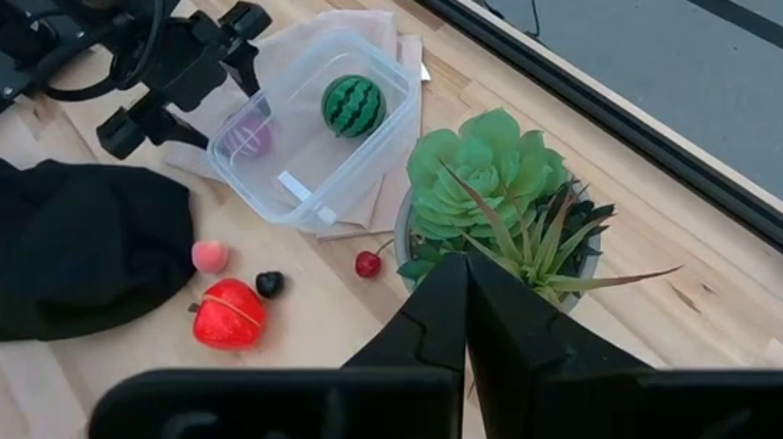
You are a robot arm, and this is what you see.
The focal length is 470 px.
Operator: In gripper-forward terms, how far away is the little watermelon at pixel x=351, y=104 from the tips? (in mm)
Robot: roughly 336 mm
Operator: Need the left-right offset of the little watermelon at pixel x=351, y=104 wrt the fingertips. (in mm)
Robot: left by 80 mm
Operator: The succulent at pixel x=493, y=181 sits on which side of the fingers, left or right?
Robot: right
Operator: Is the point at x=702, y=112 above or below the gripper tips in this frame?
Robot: above
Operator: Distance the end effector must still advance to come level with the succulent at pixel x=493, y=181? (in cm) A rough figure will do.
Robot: roughly 17 cm
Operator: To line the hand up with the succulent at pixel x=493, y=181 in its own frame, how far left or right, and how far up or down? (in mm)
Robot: right by 29 mm and down by 35 mm
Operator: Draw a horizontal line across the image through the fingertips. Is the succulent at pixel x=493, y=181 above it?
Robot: yes
